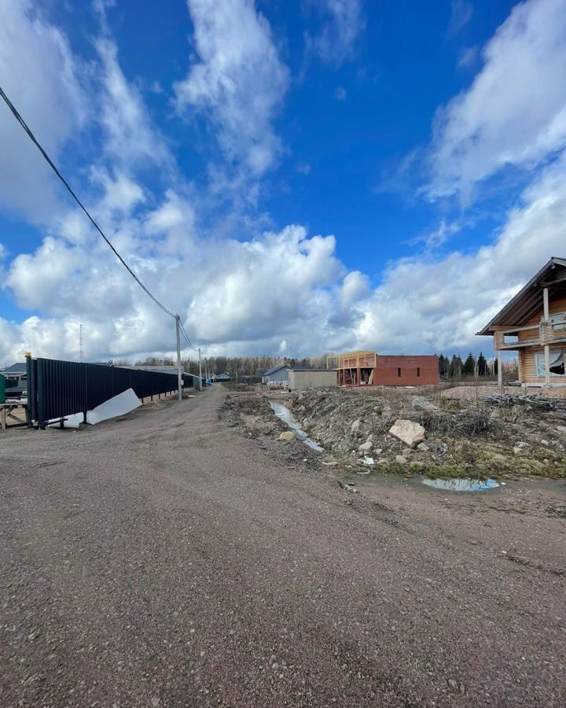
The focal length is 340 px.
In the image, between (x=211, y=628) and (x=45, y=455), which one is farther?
(x=45, y=455)

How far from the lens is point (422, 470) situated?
289 inches

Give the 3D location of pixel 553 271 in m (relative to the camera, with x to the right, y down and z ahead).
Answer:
(11.90, -3.66, 15.16)

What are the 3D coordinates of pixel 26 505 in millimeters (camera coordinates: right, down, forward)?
(-3362, 1982, 4504)

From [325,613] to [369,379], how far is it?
149 feet

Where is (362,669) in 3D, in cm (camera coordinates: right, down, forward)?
(46, 183, 199)

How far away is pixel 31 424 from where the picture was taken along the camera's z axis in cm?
1154

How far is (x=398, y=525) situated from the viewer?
13.9 ft

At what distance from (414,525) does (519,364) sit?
63.7ft

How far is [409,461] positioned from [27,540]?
699cm

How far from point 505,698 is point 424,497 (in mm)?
4096

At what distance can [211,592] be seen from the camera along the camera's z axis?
2.69 meters

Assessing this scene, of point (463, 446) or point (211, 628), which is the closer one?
point (211, 628)

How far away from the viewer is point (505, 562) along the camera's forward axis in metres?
3.35

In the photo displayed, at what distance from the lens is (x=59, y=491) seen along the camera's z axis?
16.7 ft

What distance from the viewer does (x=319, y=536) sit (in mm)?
3766

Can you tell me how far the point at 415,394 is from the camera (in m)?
21.1

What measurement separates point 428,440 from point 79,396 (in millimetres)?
12932

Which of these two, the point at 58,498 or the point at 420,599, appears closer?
the point at 420,599

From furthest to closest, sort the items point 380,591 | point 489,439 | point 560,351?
point 560,351 → point 489,439 → point 380,591

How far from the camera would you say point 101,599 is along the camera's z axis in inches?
102

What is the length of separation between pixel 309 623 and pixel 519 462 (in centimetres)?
720

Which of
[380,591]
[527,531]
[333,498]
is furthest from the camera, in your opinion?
[333,498]
